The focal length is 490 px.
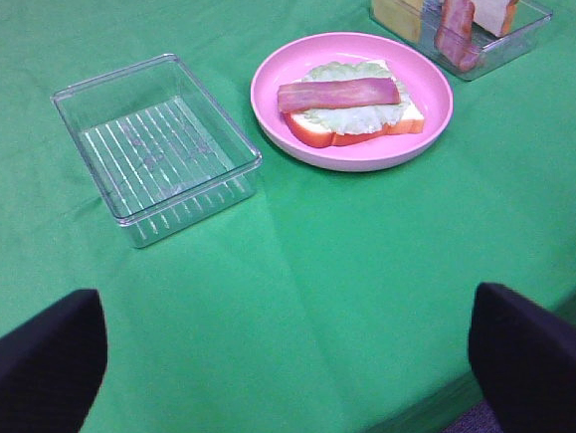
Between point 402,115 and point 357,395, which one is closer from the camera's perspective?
point 357,395

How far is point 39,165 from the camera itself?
0.486 metres

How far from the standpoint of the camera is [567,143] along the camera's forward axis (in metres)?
0.508

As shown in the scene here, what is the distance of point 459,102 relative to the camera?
1.798ft

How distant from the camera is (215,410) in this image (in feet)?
1.138

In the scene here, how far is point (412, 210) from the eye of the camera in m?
0.454

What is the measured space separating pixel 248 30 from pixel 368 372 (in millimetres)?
461

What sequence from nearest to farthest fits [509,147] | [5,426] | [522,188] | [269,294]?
[5,426]
[269,294]
[522,188]
[509,147]

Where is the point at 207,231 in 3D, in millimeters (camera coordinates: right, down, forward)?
(-72, 13, 438)

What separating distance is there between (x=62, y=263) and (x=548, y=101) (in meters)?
0.527

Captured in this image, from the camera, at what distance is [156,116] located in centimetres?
52.9

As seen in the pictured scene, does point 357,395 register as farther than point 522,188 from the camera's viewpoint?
No

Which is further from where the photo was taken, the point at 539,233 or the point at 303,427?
the point at 539,233

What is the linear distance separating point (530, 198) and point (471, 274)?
111 mm

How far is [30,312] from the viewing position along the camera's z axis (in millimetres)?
391

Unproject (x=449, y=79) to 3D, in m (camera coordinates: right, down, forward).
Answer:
(0.190, -0.162, 0.574)

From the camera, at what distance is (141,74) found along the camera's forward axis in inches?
20.19

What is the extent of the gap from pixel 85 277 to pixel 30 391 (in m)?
0.343

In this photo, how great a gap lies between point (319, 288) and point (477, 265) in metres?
0.135

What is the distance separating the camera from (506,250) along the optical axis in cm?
42.9

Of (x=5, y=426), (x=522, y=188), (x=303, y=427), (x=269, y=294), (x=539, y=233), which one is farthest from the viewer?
(x=522, y=188)

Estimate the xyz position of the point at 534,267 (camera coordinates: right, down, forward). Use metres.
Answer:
(0.207, 0.042, 0.419)

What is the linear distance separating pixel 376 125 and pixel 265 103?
122 mm
